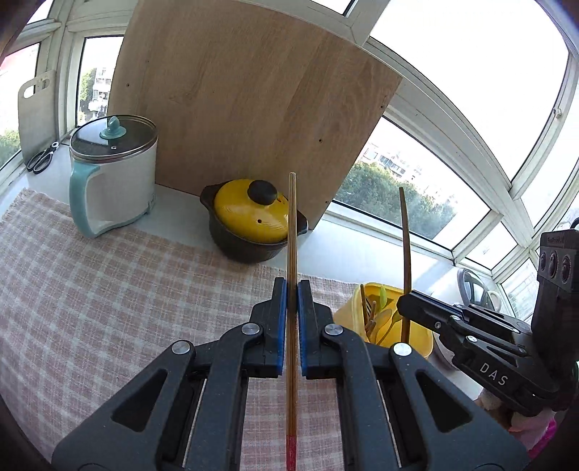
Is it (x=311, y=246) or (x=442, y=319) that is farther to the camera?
(x=311, y=246)

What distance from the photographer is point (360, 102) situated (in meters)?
0.363

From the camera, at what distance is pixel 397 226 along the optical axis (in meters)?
0.735

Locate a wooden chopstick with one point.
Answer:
[291, 232]

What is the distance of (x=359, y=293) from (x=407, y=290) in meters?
0.106

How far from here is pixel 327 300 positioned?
415 millimetres

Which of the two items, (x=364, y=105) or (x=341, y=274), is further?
(x=341, y=274)

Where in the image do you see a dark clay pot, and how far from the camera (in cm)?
[237, 245], 35.0 cm

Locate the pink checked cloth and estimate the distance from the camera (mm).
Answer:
(109,290), 244 mm

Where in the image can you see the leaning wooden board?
(252,109)

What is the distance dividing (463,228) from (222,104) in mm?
1003

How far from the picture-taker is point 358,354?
6.5 centimetres

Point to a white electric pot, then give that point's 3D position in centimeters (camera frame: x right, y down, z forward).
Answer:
(116,181), at (-26.1, -7.2, 25.6)

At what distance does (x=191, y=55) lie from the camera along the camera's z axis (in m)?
0.279

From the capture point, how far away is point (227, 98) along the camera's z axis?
34.3 centimetres

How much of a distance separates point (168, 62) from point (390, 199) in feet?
2.277

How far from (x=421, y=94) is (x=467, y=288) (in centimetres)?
47.7

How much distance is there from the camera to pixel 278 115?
0.375 metres

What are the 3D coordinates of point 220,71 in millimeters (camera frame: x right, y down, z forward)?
(-123, -278, 308)

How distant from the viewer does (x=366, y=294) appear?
287mm

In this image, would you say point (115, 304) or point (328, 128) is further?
point (328, 128)

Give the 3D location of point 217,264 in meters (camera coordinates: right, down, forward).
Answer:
(-0.126, 0.061, 0.369)
